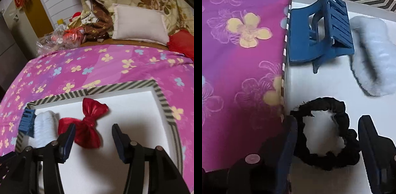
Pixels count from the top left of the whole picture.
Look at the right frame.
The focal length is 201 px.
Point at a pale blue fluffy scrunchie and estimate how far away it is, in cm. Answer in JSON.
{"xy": [380, 62], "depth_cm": 17.3}
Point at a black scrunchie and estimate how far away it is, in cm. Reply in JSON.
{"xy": [325, 135], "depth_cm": 16.4}
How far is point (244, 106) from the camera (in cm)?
15.6
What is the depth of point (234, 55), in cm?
17.3
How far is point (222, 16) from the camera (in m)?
0.187
